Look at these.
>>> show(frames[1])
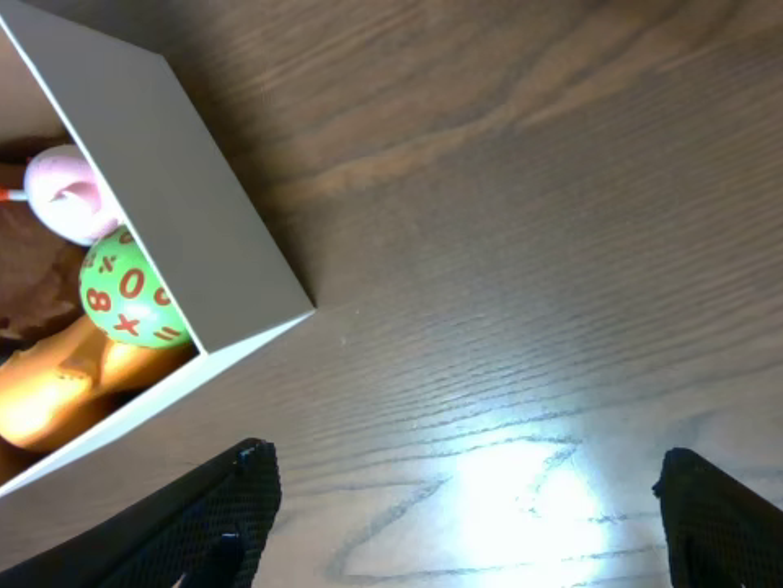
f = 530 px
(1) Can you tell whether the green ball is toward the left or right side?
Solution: left
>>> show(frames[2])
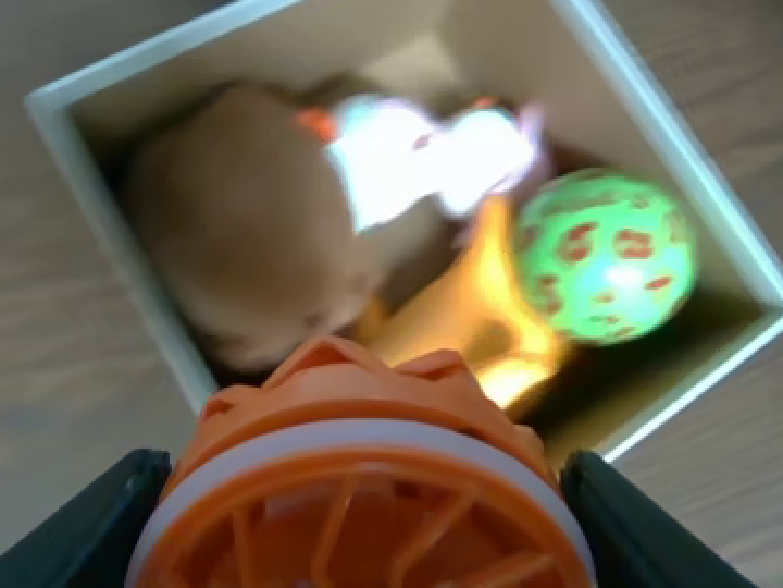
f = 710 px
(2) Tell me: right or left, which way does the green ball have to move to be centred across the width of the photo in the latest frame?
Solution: left
